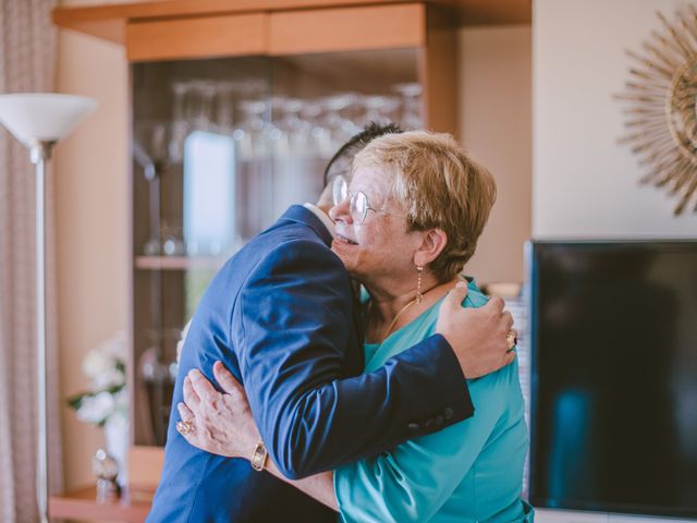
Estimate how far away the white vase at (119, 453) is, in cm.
305.5
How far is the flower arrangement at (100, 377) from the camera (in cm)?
308.0
